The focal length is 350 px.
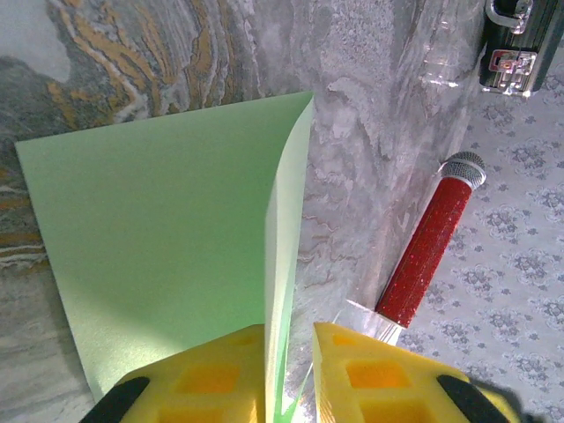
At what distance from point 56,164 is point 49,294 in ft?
0.093

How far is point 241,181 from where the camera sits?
0.361ft

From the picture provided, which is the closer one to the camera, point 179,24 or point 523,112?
point 179,24

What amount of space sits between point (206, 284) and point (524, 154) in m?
0.635

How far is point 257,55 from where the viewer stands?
0.099 metres

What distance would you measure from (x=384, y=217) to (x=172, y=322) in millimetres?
219

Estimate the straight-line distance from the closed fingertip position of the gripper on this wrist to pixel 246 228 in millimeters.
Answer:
43

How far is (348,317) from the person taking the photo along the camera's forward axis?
30.2 centimetres

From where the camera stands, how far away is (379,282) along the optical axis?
364mm

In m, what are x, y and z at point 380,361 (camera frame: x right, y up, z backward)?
(0.019, -0.031, -0.070)

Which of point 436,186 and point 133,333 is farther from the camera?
point 436,186

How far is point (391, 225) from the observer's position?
317 mm

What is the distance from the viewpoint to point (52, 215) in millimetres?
66

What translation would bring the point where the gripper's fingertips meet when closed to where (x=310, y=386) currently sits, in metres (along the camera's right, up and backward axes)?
(0.018, -0.102, -0.177)

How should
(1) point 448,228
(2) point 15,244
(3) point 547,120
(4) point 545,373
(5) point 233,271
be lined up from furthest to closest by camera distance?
(4) point 545,373 > (3) point 547,120 > (1) point 448,228 > (5) point 233,271 > (2) point 15,244

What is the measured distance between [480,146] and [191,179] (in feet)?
2.092

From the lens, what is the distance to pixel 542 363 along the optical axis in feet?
1.984

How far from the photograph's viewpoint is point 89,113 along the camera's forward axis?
6.6 centimetres

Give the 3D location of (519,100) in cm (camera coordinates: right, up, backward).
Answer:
(38.4, 18.3, -56.3)

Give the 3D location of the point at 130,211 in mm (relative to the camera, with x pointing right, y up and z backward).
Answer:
(-36, 0, -80)

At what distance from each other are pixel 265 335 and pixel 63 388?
2.00 inches

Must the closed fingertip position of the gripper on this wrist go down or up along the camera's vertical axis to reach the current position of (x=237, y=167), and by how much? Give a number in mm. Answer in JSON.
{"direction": "up", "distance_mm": 49}

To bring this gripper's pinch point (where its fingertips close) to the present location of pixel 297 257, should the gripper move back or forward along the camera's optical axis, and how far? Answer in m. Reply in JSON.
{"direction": "forward", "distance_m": 0.076}

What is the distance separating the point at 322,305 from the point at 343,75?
0.479 feet

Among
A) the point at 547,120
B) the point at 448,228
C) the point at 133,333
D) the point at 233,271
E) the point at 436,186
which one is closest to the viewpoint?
the point at 133,333

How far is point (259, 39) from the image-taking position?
9.7 centimetres

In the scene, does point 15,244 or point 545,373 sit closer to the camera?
point 15,244
